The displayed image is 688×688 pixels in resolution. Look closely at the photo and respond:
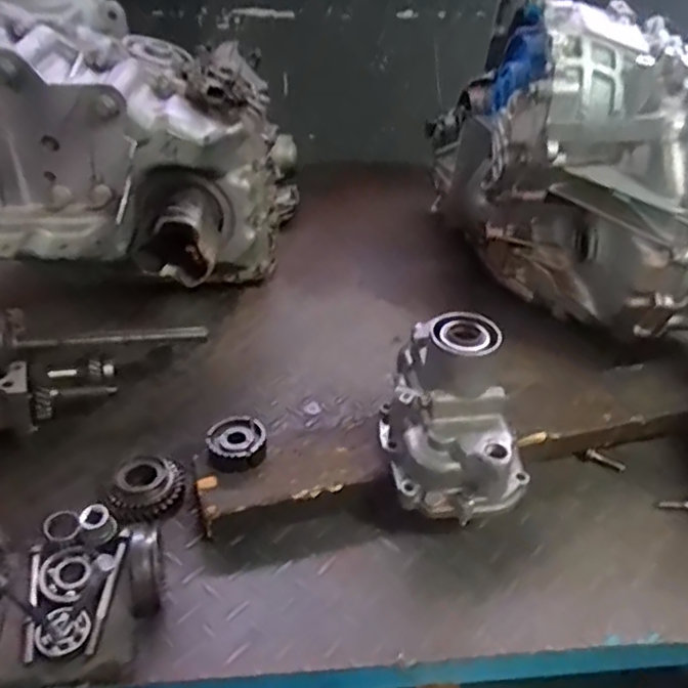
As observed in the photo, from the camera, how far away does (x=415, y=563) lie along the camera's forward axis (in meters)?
0.604

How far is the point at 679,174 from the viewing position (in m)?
0.694

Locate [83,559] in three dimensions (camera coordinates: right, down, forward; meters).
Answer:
(-0.226, 0.187, 0.562)

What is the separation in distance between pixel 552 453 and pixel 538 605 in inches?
7.18

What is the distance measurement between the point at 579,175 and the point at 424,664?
54.6 centimetres

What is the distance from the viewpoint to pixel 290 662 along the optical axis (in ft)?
1.721

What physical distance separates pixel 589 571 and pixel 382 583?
0.635 ft

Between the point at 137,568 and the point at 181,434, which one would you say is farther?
the point at 181,434

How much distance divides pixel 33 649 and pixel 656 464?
64.4cm

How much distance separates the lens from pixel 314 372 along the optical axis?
85.4 cm

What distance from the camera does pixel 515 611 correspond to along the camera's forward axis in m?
0.563

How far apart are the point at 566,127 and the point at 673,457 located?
392 millimetres

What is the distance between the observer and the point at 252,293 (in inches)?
40.19

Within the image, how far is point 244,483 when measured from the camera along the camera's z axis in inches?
25.07

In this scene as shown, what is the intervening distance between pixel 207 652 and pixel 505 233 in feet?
2.259

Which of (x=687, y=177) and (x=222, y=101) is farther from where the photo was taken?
(x=222, y=101)

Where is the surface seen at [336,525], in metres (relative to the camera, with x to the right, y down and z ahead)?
(-0.008, 0.181, 0.646)

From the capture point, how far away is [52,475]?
712 mm

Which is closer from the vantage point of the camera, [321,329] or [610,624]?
[610,624]

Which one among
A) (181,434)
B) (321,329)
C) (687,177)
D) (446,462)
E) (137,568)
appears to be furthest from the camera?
(321,329)

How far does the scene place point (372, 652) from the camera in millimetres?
532

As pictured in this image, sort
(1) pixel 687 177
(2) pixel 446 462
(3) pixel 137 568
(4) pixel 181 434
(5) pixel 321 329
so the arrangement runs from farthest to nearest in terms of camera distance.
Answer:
(5) pixel 321 329 → (4) pixel 181 434 → (1) pixel 687 177 → (2) pixel 446 462 → (3) pixel 137 568

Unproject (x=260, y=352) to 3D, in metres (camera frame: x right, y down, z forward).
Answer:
(-0.112, 0.012, 0.869)
